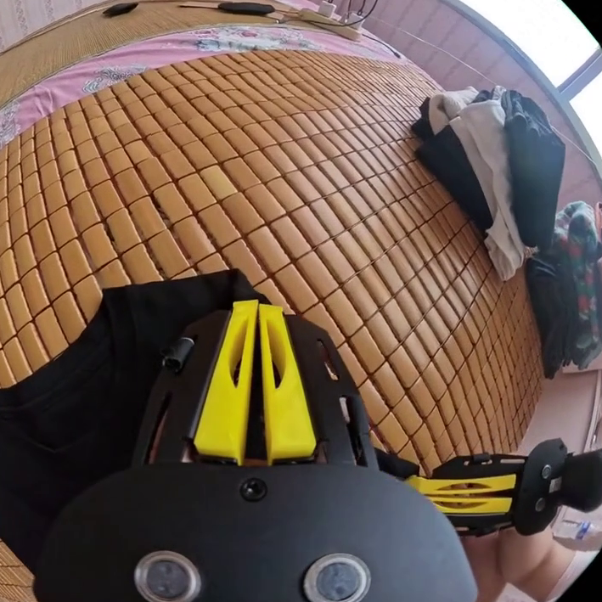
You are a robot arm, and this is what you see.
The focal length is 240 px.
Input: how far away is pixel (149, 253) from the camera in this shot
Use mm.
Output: 176 mm, roughly.
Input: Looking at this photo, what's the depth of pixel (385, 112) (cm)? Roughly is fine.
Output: About 36 cm.
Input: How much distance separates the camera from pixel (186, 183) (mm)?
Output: It's about 200 mm away.
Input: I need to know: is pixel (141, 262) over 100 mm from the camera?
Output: yes
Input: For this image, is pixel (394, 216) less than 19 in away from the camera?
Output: yes
